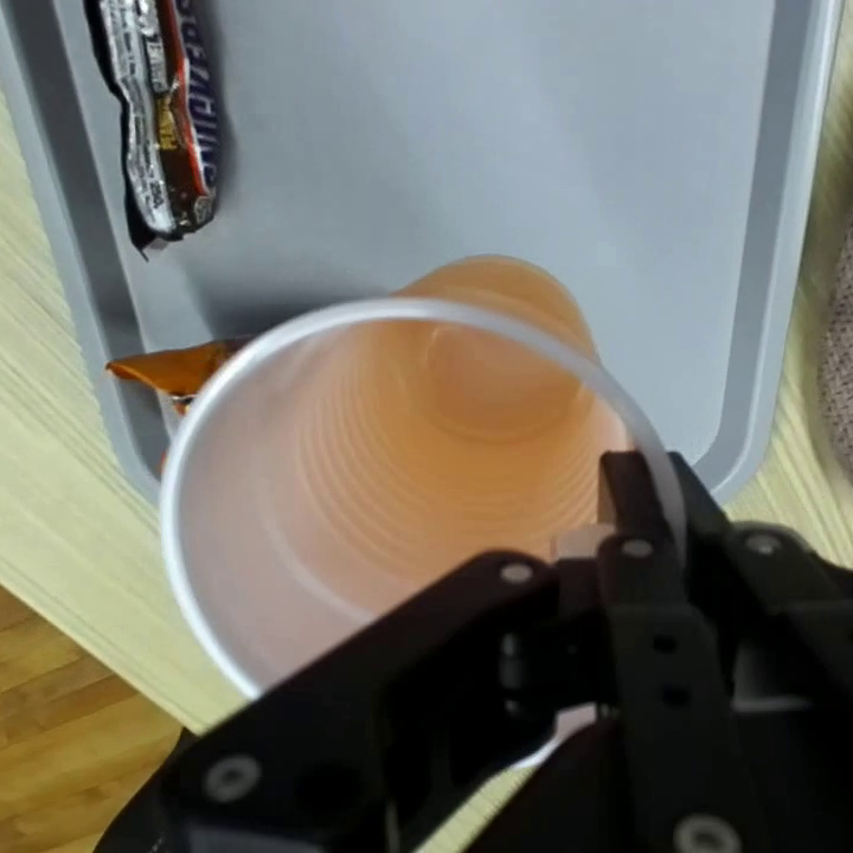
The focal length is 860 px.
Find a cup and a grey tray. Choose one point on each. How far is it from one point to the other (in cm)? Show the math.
Cup: at (391, 442), depth ≈ 23.7 cm
Grey tray: at (575, 134), depth ≈ 34.2 cm
Difference in the image plane ≈ 13.3 cm
Depth difference = 34.2 − 23.7 = 10.5 cm
Total distance = √(difference in the image plane² + depth difference²) = √(13.3² + 10.5²) = 16.9 cm
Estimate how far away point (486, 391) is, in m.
0.26
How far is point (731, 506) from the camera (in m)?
0.44
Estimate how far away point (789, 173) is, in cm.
33.6
